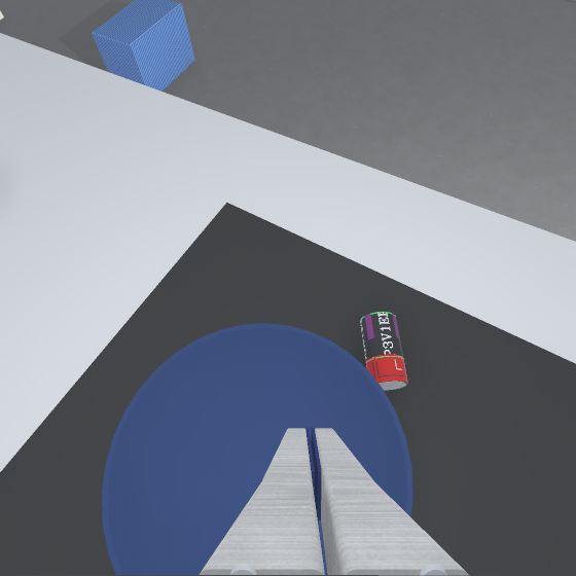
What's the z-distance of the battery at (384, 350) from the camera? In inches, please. 10.4 in.
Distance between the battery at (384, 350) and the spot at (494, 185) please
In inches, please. 52.6 in.
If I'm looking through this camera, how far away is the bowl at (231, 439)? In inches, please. 10.2 in.
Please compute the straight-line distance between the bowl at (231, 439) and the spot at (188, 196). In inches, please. 8.7 in.
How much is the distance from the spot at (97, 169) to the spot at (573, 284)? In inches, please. 17.3 in.
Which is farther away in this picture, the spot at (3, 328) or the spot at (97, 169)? The spot at (97, 169).
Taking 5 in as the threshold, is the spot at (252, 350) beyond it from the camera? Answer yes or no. Yes.
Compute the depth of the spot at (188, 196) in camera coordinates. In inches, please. 14.4 in.
